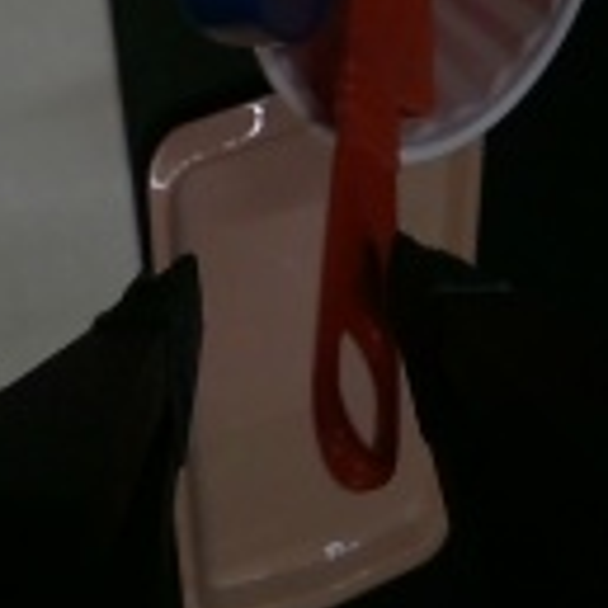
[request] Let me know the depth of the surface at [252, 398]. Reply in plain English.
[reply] Along the camera's viewing axis, the surface at [252, 398] is 335 mm out.
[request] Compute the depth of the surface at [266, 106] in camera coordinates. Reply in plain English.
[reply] Judging by eye, the surface at [266, 106] is 280 mm from the camera.
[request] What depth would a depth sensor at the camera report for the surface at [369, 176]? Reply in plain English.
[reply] Judging by eye, the surface at [369, 176] is 157 mm from the camera.
